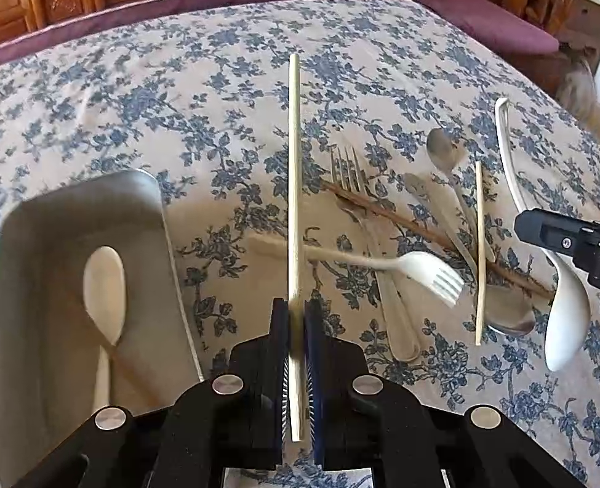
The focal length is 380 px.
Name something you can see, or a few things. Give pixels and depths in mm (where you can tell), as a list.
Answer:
- metal tray (15, 291): 198 mm
- pale chopstick (293, 192)
- white spoon (106, 291): 221 mm
- floral counter (114, 93): 392 mm
- metal spoon (446, 161): 325 mm
- metal fork (360, 217): 290 mm

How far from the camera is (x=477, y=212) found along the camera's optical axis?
0.293 m

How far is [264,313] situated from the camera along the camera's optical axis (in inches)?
9.42

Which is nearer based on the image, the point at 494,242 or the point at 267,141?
the point at 494,242

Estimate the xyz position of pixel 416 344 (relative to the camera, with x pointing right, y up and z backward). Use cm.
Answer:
(7.3, -6.5, -22.7)

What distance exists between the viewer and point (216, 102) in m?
0.376

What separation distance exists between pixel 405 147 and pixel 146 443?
1.100 ft

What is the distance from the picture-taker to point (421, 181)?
1.012 feet

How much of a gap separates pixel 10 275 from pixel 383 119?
362mm

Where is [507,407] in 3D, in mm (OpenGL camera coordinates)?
(132, -107, -200)

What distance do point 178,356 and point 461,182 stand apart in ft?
0.899

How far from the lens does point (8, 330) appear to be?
0.176m

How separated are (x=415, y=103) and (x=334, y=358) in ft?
1.232

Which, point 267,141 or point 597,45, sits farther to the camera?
point 597,45

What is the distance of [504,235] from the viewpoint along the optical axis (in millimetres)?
285

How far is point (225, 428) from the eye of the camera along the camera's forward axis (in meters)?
0.071

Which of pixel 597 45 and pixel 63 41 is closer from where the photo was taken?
pixel 63 41

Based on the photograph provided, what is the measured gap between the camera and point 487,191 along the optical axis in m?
0.315
